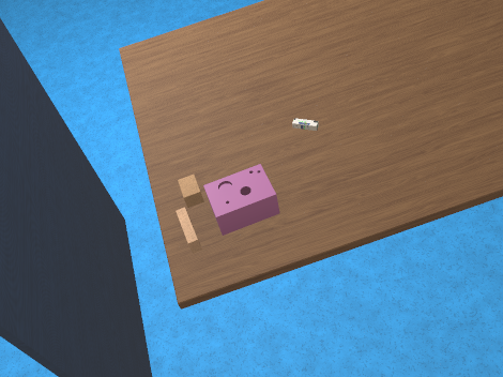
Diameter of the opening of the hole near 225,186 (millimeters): 34
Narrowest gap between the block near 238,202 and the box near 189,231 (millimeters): 55
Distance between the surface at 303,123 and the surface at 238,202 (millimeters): 330
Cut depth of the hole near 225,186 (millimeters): 9
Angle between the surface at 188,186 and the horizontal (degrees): 0
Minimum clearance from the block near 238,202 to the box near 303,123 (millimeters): 196
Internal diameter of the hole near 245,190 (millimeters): 25
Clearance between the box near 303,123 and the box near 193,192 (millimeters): 298
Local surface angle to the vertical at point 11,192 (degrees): 0
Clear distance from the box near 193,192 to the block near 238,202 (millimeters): 17
